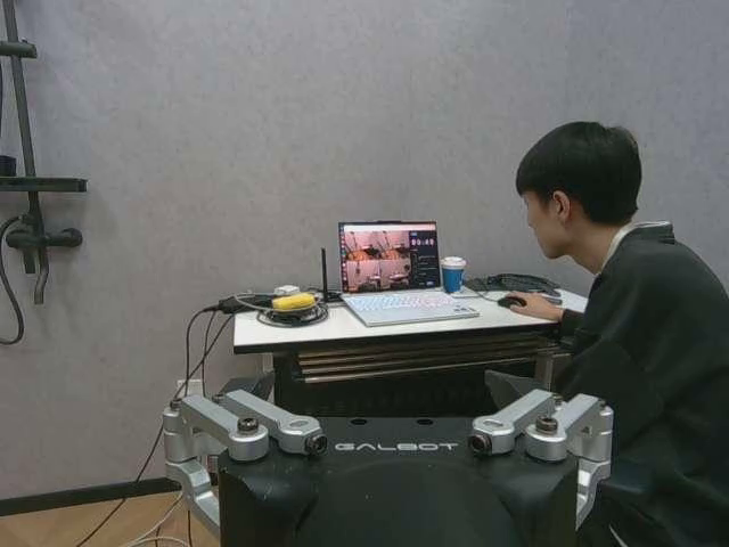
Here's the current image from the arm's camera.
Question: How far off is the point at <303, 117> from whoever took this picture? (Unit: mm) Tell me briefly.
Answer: Looking through the camera, the point at <303, 117> is about 1262 mm away.

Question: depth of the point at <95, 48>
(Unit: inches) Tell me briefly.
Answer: From the viewpoint of this photo, the point at <95, 48> is 43.2 in away.

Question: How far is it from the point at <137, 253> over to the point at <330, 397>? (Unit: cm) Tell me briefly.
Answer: distance from the point at <137, 253> to the point at <330, 397> is roughly 74.9 cm

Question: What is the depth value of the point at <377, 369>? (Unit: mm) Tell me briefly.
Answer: In camera coordinates, the point at <377, 369> has a depth of 1019 mm.

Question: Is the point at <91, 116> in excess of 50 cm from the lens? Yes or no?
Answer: yes

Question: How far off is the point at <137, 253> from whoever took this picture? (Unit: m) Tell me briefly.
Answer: Relative to the camera, the point at <137, 253> sits at a depth of 1.212 m.

